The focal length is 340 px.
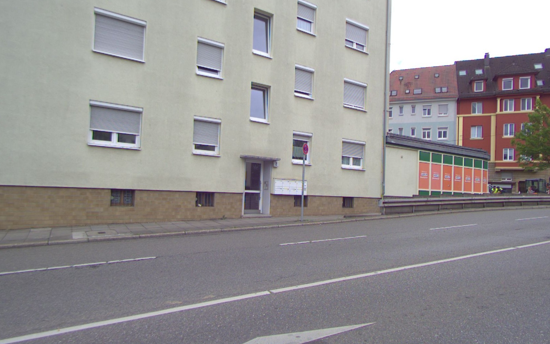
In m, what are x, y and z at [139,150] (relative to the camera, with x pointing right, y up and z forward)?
(-4.69, 0.72, 11.66)

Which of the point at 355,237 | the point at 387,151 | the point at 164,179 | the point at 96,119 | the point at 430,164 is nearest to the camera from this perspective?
the point at 355,237

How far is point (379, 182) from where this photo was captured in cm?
1821

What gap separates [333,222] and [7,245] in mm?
9815

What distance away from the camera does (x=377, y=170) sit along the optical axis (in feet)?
59.6

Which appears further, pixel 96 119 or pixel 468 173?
pixel 468 173

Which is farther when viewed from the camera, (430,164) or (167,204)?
(430,164)

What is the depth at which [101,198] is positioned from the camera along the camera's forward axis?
36.2 feet

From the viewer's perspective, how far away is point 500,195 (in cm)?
2125

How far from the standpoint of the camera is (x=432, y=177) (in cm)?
2071

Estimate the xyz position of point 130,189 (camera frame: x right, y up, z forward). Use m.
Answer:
(-5.03, -0.60, 11.72)

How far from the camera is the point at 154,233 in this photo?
9734 millimetres

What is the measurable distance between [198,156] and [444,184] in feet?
52.6

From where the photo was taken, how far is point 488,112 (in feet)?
163

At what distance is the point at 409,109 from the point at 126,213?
1995 inches

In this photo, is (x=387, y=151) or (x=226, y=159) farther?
(x=387, y=151)

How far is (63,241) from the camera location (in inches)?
331

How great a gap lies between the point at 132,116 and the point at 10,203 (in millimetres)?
4325

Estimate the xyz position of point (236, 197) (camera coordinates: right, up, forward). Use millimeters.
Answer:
(-1580, -977, 13691)

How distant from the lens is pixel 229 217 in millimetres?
12882

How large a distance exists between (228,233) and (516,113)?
52188mm

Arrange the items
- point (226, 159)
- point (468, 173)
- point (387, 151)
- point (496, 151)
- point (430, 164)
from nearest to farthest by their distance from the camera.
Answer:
point (226, 159) → point (387, 151) → point (430, 164) → point (468, 173) → point (496, 151)

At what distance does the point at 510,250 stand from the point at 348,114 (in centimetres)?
1070
